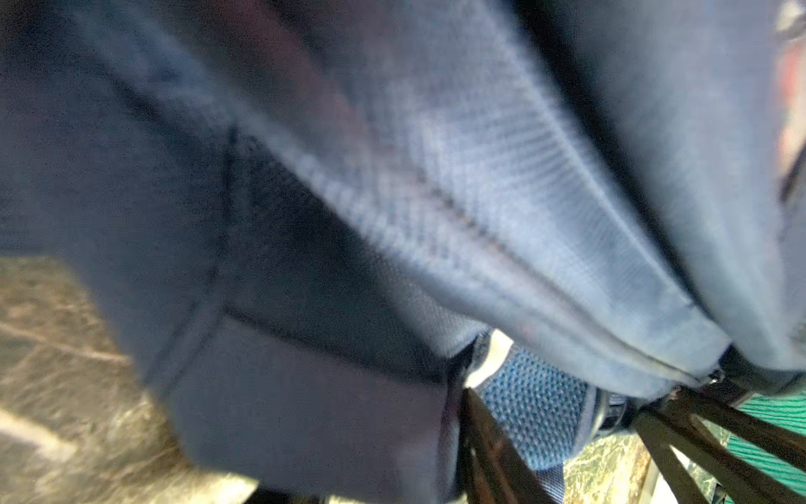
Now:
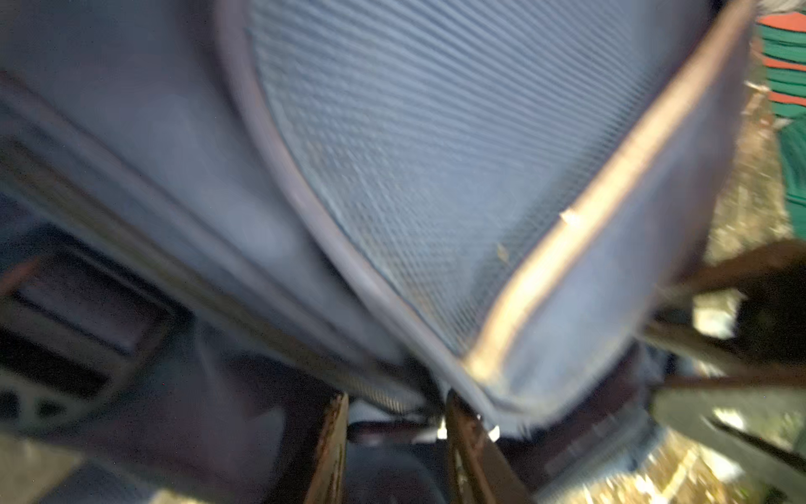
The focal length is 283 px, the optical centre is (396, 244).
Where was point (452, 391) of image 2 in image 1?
moved
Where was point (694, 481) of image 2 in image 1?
out of view
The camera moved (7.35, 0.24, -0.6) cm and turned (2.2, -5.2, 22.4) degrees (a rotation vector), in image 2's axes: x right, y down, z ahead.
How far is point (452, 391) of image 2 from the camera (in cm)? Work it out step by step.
Match in image 1: it moved, so can't triangulate
Depth: about 8.4 cm
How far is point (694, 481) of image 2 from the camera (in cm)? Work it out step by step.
Match in image 1: out of view, so can't triangulate
Depth: about 24.9 cm
